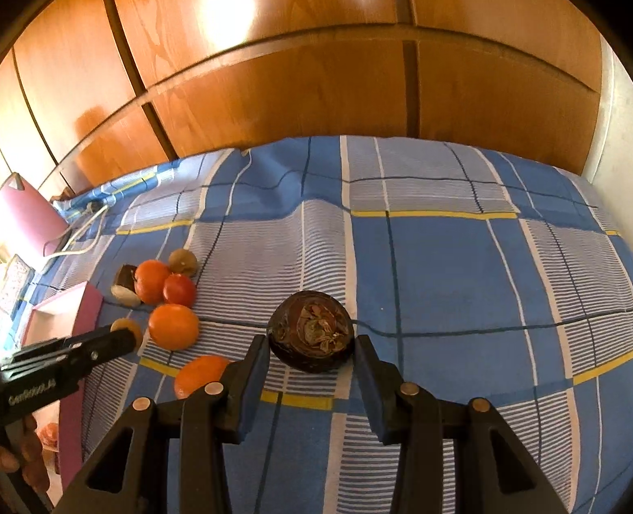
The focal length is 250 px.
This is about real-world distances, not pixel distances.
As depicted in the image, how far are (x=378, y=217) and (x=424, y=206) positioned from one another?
0.147ft

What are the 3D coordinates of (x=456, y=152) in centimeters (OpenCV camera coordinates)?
(16.3, -12.3, 24.0)

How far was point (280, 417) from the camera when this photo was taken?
119 mm

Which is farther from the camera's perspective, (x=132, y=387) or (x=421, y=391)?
(x=132, y=387)

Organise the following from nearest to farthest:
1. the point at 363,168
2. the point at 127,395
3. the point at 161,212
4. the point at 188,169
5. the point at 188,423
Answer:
the point at 188,423
the point at 127,395
the point at 363,168
the point at 161,212
the point at 188,169

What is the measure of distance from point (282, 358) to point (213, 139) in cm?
34.7

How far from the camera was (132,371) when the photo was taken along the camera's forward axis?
0.15m

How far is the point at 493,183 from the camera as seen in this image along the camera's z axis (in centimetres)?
20.6

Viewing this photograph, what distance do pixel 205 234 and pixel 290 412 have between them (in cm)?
18.5

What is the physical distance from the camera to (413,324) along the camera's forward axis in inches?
5.67

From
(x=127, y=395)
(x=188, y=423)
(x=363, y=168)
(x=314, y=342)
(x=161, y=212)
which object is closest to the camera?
(x=188, y=423)

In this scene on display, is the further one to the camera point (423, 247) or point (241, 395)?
point (423, 247)

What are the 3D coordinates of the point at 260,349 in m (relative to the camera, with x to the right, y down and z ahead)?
(-0.024, 0.039, 0.100)

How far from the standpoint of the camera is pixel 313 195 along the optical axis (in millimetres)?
208

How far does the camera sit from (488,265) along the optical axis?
0.521 ft

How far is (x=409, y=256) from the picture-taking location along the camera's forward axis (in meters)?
0.18

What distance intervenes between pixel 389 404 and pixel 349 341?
4.6 centimetres

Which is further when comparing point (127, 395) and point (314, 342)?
point (127, 395)

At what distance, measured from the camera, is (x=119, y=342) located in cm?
12.1

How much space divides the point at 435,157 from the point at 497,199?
0.273 ft

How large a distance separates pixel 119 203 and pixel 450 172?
50.7 centimetres

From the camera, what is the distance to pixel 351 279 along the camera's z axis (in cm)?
15.3

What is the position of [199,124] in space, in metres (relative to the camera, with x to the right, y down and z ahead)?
(-0.174, -0.204, 0.310)
